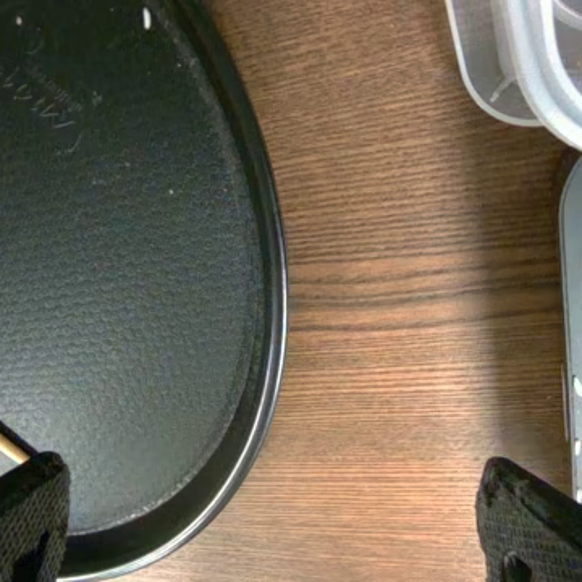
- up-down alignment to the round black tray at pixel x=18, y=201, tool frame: up by 14 mm
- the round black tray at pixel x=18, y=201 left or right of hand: left
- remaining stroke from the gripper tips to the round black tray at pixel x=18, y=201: 143 mm
